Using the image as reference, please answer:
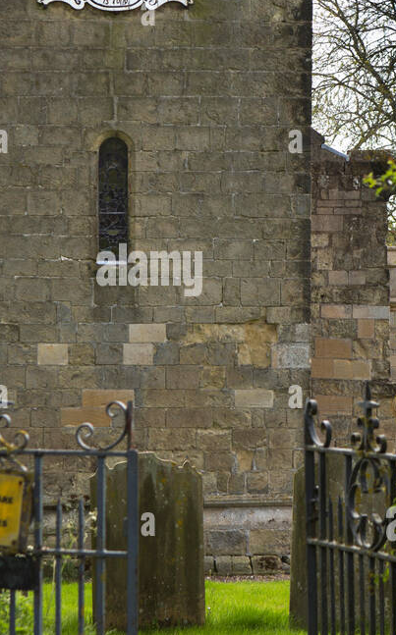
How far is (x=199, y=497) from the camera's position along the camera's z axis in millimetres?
8971

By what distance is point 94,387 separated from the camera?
40.9 ft

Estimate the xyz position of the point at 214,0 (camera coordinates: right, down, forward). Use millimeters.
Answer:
(176, -3378, 12740)

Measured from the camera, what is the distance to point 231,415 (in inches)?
499

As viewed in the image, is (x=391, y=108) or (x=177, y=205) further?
(x=391, y=108)

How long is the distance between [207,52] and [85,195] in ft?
6.59

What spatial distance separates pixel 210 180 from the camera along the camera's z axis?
1270cm

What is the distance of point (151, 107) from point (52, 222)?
161cm

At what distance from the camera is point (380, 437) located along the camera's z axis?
4.87m

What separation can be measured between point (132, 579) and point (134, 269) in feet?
26.3

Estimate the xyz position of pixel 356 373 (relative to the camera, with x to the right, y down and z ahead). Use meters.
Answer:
(1.87, 0.66, 14.28)

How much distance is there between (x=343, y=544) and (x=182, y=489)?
388 cm

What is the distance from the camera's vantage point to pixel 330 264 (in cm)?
1452

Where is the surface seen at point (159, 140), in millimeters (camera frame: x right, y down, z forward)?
(-407, -1873, 12656)

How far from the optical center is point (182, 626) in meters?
8.96

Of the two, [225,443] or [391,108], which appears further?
[391,108]

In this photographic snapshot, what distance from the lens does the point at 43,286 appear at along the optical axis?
12.5 metres

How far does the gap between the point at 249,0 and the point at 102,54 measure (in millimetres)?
1673

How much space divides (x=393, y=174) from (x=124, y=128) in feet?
27.2

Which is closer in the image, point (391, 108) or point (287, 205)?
point (287, 205)

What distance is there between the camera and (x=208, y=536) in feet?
41.0
